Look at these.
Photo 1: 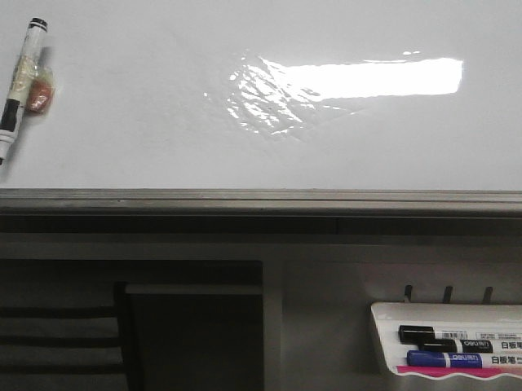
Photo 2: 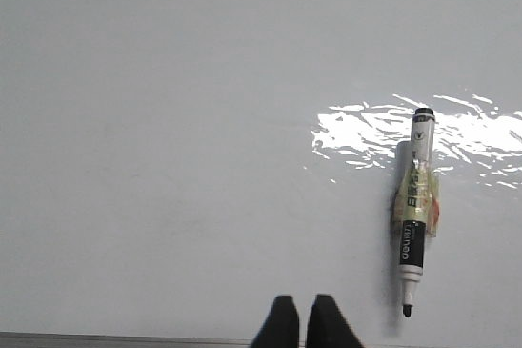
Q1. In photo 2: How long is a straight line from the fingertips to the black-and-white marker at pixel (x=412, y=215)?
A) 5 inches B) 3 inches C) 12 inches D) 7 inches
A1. D)

